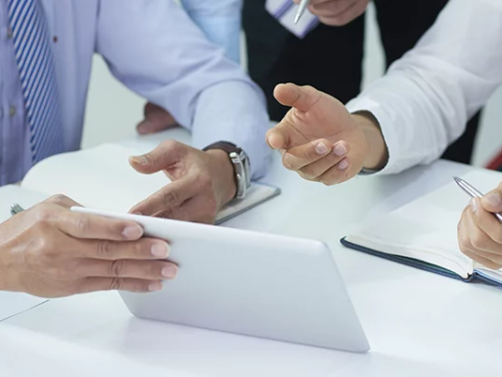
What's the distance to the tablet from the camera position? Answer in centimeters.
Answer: 115 centimeters.
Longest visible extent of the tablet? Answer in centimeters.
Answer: 25 centimeters.
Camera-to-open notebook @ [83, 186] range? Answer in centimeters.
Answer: 149 centimeters.
